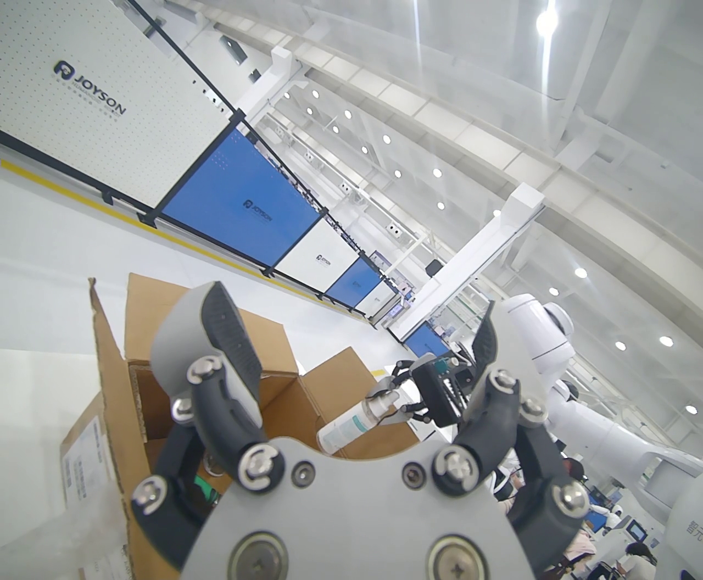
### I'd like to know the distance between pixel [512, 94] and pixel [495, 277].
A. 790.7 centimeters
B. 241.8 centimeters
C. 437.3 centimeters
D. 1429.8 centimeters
C

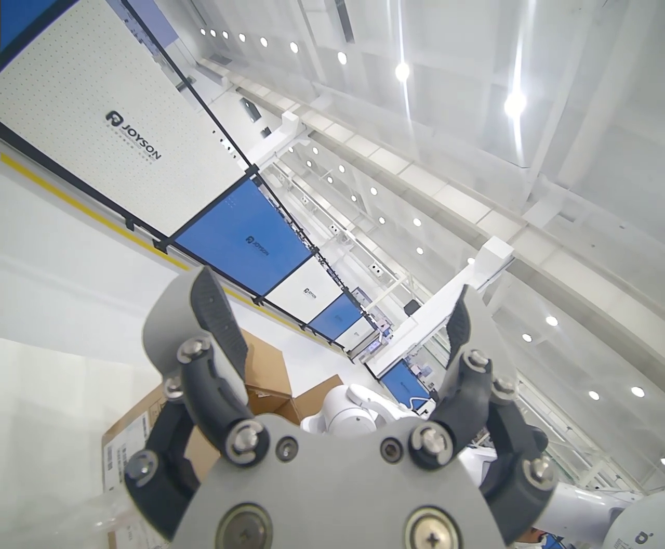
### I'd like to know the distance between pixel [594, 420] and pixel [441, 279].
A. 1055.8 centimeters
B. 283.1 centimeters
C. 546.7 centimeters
C

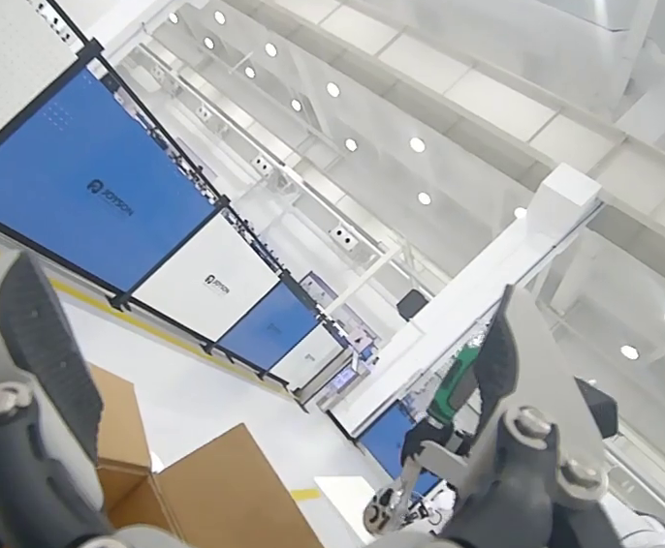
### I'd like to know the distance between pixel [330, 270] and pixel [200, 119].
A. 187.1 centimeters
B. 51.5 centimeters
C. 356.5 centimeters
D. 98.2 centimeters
C

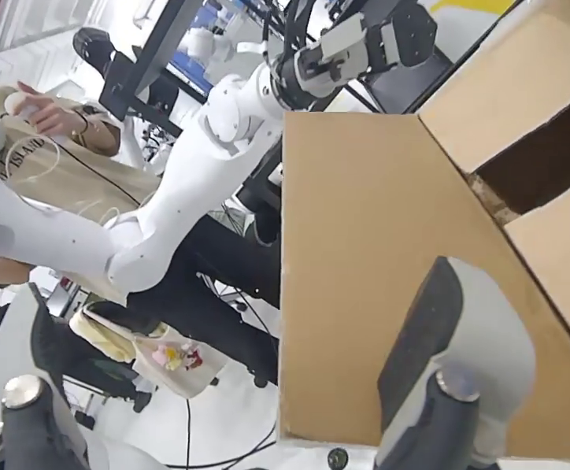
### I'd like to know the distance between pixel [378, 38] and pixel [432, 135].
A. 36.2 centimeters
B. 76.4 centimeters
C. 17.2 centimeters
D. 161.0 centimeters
C

